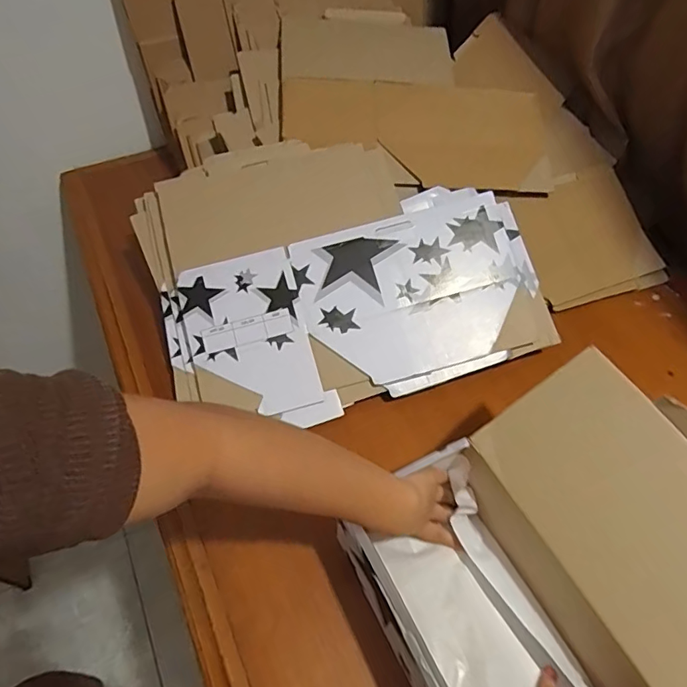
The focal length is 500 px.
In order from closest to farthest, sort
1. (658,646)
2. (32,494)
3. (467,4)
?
(32,494)
(658,646)
(467,4)

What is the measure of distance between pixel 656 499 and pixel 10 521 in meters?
0.446

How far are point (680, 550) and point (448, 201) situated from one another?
0.449 metres

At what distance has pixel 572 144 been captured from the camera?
802 millimetres

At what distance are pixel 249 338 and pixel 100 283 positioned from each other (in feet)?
1.172

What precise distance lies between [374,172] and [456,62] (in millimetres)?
260

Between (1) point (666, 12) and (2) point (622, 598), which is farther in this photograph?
(1) point (666, 12)

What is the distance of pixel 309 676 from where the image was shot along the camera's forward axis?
46.2 cm

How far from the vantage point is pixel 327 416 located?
0.599 metres

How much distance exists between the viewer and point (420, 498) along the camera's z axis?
1.378 ft

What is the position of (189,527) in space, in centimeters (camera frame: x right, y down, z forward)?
(-16.3, 19.5, 52.6)

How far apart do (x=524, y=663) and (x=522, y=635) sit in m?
0.024

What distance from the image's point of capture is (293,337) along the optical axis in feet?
1.998

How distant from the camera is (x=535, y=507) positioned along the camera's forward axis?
462 mm

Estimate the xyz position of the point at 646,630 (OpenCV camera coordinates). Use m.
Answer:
(0.244, 0.232, 0.401)

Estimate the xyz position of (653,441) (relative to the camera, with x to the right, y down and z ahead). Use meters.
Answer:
(0.256, 0.081, 0.411)

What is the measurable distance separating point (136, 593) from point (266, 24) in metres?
1.219

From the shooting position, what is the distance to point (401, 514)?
41.7cm

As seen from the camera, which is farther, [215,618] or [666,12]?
[666,12]

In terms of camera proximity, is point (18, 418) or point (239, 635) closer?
point (18, 418)

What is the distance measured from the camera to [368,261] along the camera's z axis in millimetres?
624

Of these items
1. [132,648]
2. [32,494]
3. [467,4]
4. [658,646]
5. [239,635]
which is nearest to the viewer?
[32,494]

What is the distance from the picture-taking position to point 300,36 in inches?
30.94
